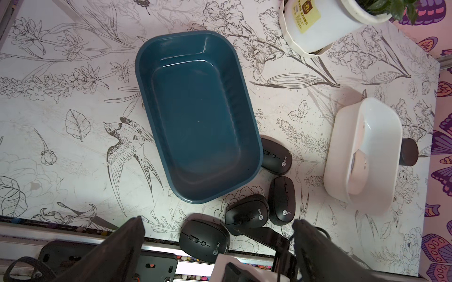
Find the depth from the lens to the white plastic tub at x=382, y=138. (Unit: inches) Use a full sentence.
The depth of the white plastic tub at x=382, y=138 is 16.3 in.
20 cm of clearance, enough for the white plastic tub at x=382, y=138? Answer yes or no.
yes
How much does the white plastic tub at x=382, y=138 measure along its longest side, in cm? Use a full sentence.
Lengthwise, the white plastic tub at x=382, y=138 comes in at around 25.4 cm.
